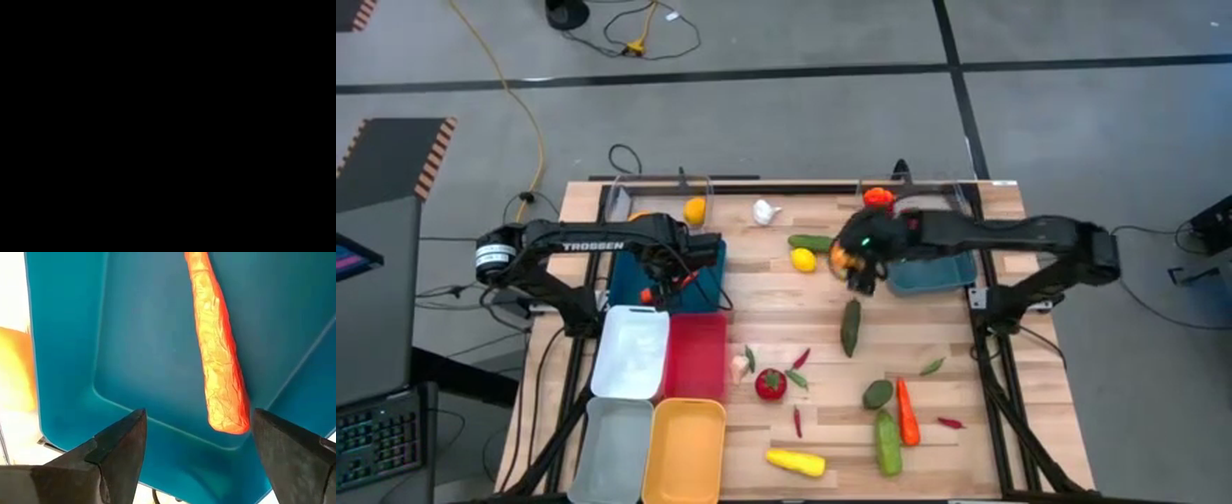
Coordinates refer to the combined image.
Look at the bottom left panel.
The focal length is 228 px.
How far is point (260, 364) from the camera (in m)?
0.19
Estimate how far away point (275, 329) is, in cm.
16.8
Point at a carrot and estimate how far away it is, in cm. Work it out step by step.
Pixel: (218, 357)
Edges: (199, 345), (234, 340)
Size in the image = √((234 − 199)² + (345 − 340)²) = 35 px
Real size ≈ 2.7 cm
Distance = focal length × real size / size in the image = 228 × 2.7 / 35 = 17.6 cm
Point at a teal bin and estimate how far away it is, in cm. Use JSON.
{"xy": [128, 336], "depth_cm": 20.3}
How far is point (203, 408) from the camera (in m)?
0.22
